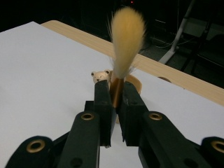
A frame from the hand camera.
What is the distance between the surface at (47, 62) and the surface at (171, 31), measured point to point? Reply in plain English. The 3D distance between the surface at (47, 62) and the surface at (171, 31) comes to 1.895 m.
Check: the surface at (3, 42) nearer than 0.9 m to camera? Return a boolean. True
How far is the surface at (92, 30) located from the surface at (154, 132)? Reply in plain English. The distance separating the surface at (92, 30) and the surface at (154, 132) is roughly 1.834 m.
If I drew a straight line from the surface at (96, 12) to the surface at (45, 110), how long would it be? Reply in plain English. distance from the surface at (96, 12) to the surface at (45, 110) is roughly 1.512 m
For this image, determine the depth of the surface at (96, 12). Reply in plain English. The surface at (96, 12) sits 1.584 m from the camera.
